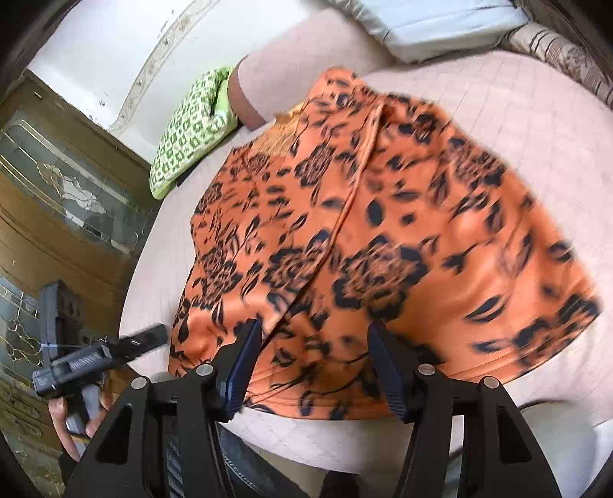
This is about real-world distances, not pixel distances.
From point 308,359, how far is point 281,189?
0.741 ft

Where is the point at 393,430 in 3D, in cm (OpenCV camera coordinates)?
(6.4, 13.0, 13.9)

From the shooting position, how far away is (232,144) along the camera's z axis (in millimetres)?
641

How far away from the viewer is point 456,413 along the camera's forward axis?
0.060 metres

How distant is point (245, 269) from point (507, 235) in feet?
0.784

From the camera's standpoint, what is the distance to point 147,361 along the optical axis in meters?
0.406

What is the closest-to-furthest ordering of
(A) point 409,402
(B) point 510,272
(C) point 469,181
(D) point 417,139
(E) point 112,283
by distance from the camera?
(A) point 409,402 → (B) point 510,272 → (C) point 469,181 → (D) point 417,139 → (E) point 112,283

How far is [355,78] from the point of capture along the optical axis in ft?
1.022

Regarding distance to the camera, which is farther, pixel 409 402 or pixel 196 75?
pixel 196 75

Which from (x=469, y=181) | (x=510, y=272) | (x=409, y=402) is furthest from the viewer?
(x=469, y=181)

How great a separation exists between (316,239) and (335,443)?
188 millimetres

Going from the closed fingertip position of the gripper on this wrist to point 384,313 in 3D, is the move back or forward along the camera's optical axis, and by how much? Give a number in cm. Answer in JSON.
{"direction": "forward", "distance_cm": 3.3}

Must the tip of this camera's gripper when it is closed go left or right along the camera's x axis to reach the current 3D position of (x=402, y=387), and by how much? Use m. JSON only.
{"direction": "right", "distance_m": 0.031}

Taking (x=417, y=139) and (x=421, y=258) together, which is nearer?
(x=421, y=258)

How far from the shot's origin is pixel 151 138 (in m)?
1.053

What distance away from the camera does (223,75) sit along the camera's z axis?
69.7 cm

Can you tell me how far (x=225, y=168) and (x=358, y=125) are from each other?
1.096 ft

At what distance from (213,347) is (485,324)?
250mm

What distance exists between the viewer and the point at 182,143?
0.679m

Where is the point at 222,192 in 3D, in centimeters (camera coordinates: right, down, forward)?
(-16.8, -13.1, 42.2)

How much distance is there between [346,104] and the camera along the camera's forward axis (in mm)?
305

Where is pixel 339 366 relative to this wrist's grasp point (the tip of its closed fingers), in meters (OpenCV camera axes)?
(0.021, 0.042, 0.033)

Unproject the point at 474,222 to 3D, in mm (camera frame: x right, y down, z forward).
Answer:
(126, -29, 148)

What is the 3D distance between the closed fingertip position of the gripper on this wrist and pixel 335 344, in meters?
0.053

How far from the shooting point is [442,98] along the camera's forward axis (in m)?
0.252

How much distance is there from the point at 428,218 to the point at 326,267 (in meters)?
0.098

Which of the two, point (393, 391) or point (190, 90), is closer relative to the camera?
point (393, 391)
